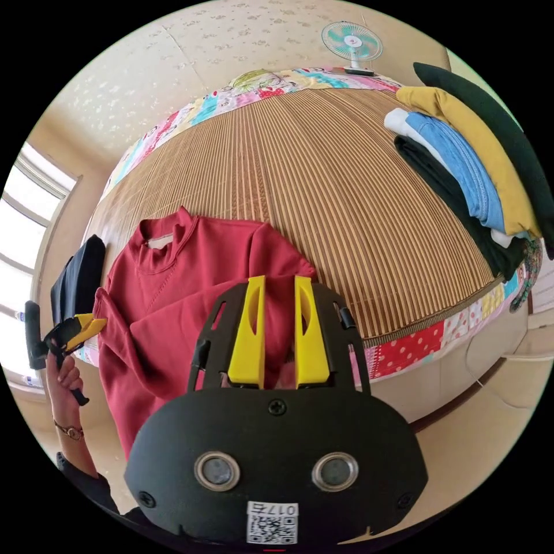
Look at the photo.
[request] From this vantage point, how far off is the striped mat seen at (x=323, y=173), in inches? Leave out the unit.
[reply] 10.2
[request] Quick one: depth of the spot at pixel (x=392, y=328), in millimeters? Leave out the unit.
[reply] 175
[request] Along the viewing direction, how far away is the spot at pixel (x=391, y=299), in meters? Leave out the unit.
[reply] 0.185
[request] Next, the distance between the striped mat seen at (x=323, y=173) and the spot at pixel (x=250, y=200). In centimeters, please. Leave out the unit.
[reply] 15.0
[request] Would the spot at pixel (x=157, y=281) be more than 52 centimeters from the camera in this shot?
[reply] no
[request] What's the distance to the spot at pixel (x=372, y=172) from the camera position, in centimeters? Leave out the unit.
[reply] 24.1
